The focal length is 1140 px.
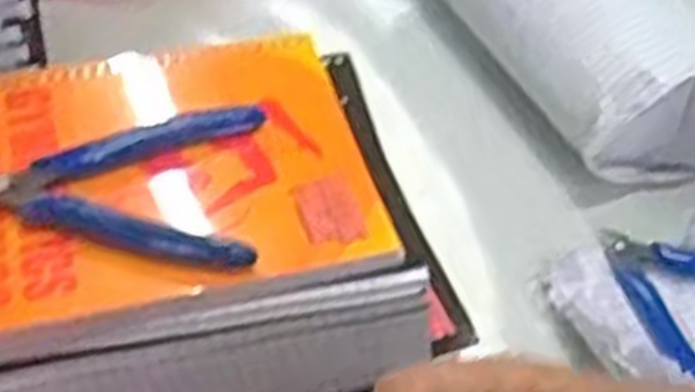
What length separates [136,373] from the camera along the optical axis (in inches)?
17.60

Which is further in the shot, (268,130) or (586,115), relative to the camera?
(586,115)

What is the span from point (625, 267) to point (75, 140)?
287 mm

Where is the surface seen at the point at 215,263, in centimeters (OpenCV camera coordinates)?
(-5.0, 2.5, 43.5)

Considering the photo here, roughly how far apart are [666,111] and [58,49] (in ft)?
1.324

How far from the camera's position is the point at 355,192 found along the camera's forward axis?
0.468 metres

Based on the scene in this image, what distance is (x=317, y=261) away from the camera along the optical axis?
0.439 metres

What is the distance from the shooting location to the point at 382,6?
77.5 cm

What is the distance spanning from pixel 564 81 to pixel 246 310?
10.31 inches

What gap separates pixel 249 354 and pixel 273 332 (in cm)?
1.3

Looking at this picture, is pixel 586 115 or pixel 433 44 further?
pixel 433 44

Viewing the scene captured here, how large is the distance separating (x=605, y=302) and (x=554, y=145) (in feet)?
0.380

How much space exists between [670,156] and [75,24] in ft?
1.319

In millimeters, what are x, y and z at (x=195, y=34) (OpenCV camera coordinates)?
(-107, -114, 813)

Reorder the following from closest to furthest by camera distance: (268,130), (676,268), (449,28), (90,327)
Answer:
(90,327) < (268,130) < (676,268) < (449,28)

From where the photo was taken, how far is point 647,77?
1.950ft

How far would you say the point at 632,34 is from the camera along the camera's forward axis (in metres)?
0.617

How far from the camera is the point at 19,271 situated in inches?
17.15

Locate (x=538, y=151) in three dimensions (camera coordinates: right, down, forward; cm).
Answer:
(11.2, -2.6, 66.4)

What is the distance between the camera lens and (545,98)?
0.642 m

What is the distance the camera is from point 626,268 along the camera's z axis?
1.943ft

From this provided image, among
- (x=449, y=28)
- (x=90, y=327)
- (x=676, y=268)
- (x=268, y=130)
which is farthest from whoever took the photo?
(x=449, y=28)

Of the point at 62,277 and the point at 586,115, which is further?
the point at 586,115
